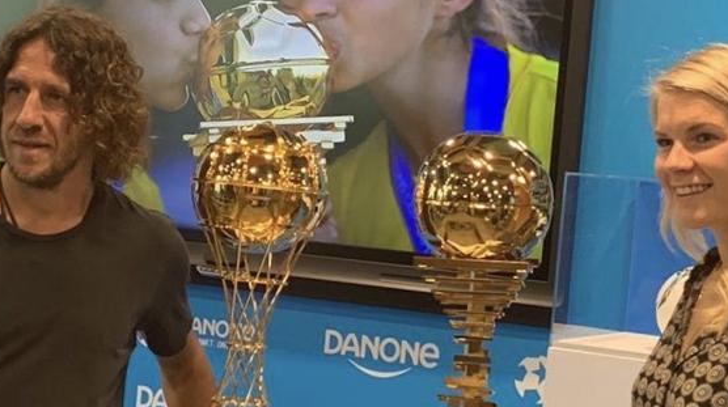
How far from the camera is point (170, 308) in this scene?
2.47 metres

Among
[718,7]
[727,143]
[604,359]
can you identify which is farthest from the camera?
[718,7]

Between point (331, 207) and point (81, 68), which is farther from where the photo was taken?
point (331, 207)

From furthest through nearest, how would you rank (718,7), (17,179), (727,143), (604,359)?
(718,7) > (604,359) > (17,179) > (727,143)

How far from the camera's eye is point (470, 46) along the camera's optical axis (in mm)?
4707

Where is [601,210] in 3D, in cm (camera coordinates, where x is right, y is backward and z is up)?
(56, -392, -2)

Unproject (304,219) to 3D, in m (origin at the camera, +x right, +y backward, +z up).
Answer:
(-0.07, -2.02, -0.02)

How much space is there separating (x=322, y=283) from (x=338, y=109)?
1.72 ft

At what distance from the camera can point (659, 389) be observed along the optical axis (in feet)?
6.01

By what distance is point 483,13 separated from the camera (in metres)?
4.68

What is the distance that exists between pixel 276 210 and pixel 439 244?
0.21 metres

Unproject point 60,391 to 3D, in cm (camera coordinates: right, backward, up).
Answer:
(-42, -230, -26)

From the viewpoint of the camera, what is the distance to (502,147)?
196 centimetres

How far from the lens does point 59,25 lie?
2391 mm

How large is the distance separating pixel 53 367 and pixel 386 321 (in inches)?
106

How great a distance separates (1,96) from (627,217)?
6.11 feet

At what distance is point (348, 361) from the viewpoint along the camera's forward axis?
4990mm

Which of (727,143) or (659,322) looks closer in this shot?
(727,143)

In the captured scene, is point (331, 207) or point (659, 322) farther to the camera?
point (331, 207)

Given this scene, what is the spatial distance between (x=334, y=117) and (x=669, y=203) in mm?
3037

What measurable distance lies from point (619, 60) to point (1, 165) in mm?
2571

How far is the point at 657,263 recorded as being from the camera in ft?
12.6

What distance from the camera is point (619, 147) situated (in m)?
4.60
